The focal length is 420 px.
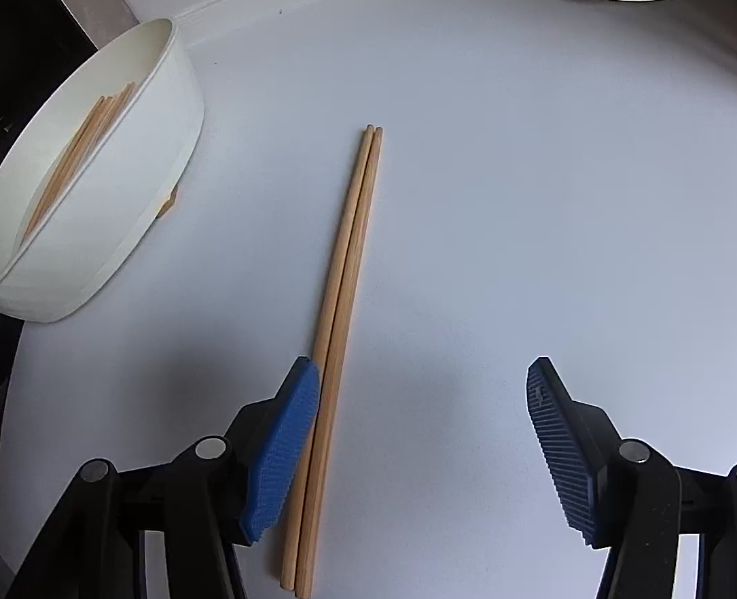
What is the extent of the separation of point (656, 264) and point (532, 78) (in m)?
0.139

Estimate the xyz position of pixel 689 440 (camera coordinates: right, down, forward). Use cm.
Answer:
(11.9, 5.7, 11.8)

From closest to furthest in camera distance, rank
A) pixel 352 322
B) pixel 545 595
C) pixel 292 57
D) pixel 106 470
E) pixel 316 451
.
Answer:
pixel 106 470, pixel 545 595, pixel 316 451, pixel 352 322, pixel 292 57

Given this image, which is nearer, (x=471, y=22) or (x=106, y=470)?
(x=106, y=470)

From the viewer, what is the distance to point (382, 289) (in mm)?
187

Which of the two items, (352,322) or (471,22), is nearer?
(352,322)

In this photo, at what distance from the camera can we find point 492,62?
0.749 ft

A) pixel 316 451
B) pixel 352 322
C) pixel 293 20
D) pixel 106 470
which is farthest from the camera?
pixel 293 20

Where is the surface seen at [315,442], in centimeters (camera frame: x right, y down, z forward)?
(-2.3, 5.9, 16.4)

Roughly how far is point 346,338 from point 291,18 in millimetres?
341

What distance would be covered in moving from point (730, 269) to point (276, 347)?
214mm

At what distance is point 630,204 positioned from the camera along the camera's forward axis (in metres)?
0.163

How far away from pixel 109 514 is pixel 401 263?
155mm

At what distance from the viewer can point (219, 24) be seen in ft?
1.239

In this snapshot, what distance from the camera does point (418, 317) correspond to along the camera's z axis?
0.578 ft

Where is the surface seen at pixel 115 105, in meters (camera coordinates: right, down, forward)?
(-0.267, -0.189, 0.337)

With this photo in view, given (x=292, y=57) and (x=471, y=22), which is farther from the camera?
(x=292, y=57)

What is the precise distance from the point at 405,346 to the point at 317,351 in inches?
1.51

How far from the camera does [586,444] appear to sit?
0.244 ft

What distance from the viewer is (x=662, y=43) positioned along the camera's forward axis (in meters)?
0.195

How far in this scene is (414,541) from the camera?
14.0cm

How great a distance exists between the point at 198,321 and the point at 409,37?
0.244m

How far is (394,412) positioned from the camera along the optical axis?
0.536 feet
